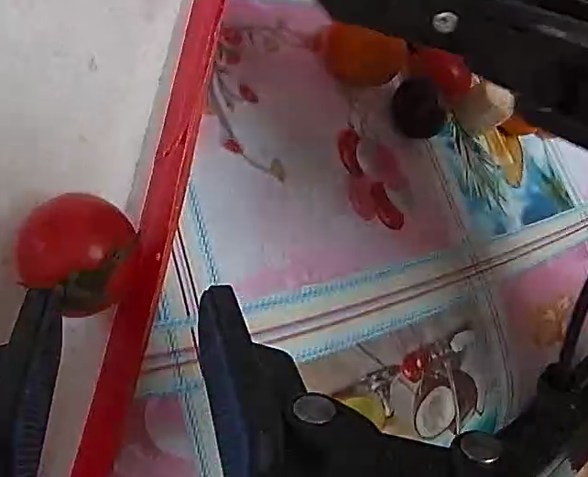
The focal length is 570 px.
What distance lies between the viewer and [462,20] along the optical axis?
4.63 inches

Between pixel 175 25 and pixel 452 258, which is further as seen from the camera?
pixel 452 258

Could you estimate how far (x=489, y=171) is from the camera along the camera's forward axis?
0.960 ft

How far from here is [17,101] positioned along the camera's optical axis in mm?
152

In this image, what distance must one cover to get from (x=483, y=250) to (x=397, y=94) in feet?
0.276

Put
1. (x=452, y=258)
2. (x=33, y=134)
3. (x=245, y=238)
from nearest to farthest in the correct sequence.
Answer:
(x=33, y=134), (x=245, y=238), (x=452, y=258)

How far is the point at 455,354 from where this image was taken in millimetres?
228

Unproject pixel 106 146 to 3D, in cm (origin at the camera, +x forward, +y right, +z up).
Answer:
(16.6, -5.8, 2.8)

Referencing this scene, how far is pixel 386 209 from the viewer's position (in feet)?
0.766

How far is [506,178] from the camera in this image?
0.984 feet

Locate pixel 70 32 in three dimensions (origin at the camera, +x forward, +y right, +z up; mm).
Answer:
(170, -74, 69)

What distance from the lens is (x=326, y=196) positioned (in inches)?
8.52

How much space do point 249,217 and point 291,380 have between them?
0.104 m

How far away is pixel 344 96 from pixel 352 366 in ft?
0.379

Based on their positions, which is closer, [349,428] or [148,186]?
[349,428]

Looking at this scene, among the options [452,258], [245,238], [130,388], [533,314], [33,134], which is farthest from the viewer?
[533,314]

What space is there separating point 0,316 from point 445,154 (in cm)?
21.6

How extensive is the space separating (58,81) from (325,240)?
11.0cm

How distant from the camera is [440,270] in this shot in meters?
0.240

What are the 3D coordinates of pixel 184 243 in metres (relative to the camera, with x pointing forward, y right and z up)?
(0.175, -0.034, -0.002)

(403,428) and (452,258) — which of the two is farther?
(452,258)

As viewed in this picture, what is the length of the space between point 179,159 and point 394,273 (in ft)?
0.355

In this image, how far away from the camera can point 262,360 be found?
0.099 metres
